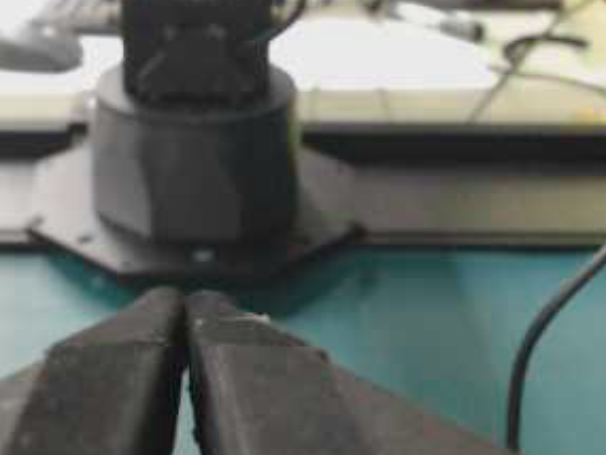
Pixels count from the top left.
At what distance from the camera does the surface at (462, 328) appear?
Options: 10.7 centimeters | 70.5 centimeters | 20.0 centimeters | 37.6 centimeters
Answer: 70.5 centimeters
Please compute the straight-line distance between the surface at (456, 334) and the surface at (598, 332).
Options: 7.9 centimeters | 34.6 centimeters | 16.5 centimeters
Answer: 7.9 centimeters
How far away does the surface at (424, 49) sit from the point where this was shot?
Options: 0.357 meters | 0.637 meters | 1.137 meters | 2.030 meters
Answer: 1.137 meters
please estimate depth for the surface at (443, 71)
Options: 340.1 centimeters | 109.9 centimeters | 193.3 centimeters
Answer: 109.9 centimeters
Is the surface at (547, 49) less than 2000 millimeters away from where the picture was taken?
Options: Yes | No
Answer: Yes
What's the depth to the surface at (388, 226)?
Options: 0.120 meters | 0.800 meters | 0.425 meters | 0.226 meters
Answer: 0.800 meters
